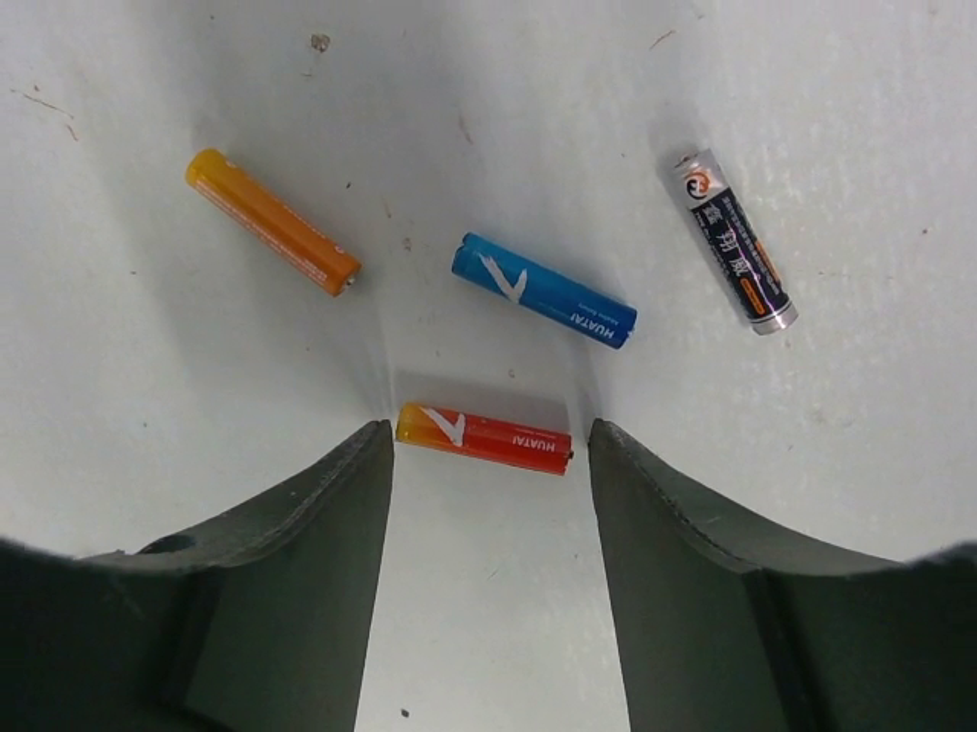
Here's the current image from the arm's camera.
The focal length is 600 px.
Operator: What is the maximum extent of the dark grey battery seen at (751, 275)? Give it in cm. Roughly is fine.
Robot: 4 centimetres.
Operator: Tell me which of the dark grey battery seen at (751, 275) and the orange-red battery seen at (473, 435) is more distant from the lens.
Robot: The orange-red battery.
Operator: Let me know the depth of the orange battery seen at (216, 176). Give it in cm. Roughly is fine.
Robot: 13 centimetres.
